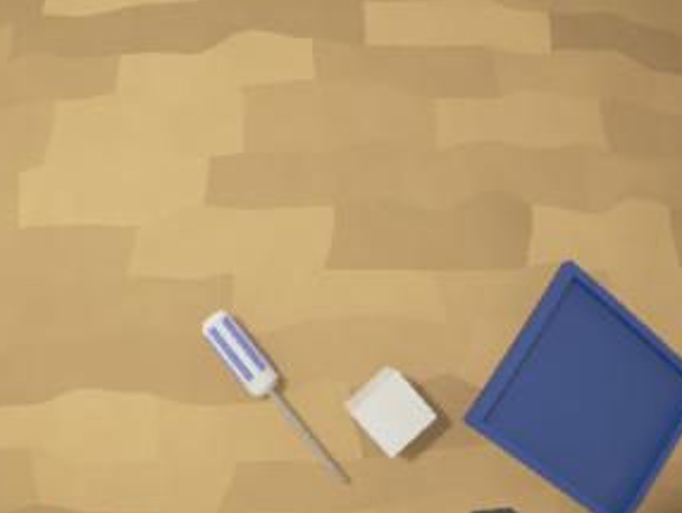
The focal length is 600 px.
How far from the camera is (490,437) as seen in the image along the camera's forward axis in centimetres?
32.1

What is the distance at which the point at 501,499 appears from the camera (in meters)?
0.330

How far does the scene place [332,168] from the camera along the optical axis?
0.339m

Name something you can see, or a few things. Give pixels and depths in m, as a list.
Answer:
- screwdriver (253, 371): 0.305 m
- cube (389, 411): 0.297 m
- tray (587, 397): 0.339 m

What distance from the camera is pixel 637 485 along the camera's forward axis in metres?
0.334

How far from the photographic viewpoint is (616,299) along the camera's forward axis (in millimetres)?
338

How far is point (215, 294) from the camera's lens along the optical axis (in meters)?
0.325

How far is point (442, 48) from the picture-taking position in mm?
355
